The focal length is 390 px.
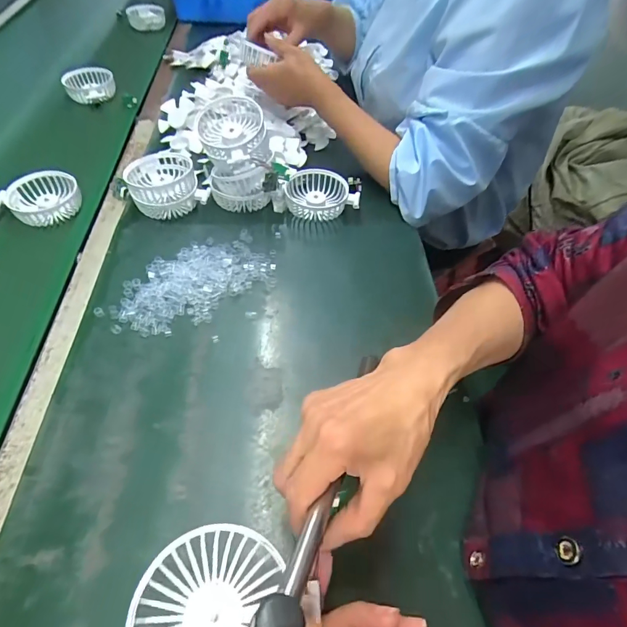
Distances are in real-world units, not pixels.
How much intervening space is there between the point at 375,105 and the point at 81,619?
2.238 ft

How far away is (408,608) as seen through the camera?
304 millimetres

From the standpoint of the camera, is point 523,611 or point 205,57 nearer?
point 523,611

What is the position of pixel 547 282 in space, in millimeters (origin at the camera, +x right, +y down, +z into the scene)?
(196, -26, 331)

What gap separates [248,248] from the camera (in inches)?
19.87

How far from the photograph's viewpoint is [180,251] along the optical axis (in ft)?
1.607

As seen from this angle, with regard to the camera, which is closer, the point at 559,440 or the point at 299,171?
the point at 559,440

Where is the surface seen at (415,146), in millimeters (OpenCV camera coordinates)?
(137, -224, 528)

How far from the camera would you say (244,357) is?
413 millimetres

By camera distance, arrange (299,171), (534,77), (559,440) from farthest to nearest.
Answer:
(299,171) > (534,77) > (559,440)

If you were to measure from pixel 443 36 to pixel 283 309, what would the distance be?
389 millimetres

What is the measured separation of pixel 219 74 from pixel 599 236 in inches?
27.50

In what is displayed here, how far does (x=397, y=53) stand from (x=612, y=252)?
1.395 feet

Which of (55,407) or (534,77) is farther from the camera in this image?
(534,77)

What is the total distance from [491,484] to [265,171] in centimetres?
42.3

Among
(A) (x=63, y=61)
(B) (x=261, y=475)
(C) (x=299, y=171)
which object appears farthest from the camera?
(A) (x=63, y=61)

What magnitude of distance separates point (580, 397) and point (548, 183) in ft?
3.171

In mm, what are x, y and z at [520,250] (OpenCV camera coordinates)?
(193, -59, 369)

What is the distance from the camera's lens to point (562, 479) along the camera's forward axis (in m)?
0.257

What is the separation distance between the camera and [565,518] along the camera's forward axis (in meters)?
0.245

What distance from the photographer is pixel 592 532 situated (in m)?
0.227

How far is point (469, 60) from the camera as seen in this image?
459 millimetres

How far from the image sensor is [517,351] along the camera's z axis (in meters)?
0.350
